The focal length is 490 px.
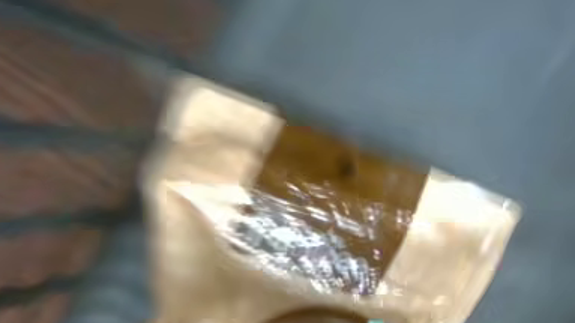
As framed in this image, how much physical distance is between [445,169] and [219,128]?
0.105 metres

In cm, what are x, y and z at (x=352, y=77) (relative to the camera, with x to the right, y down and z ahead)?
(3.0, -3.8, 22.6)

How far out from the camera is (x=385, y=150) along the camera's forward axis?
0.729 feet

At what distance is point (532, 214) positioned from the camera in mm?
210

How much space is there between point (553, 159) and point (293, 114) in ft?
0.399

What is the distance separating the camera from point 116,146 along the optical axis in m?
0.208

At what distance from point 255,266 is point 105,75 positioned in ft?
0.348

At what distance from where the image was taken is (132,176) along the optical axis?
22.9 cm

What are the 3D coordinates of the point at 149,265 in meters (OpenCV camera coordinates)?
(-0.068, 0.052, 0.253)

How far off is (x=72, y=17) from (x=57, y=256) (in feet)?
0.343

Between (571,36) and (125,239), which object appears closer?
(571,36)

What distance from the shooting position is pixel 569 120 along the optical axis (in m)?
0.206

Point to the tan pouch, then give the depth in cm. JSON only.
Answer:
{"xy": [314, 235], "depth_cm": 22.6}

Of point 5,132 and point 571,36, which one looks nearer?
point 5,132

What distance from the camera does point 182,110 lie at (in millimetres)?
232

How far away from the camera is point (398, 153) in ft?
0.727

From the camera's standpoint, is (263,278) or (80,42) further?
(263,278)

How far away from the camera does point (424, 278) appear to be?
216mm
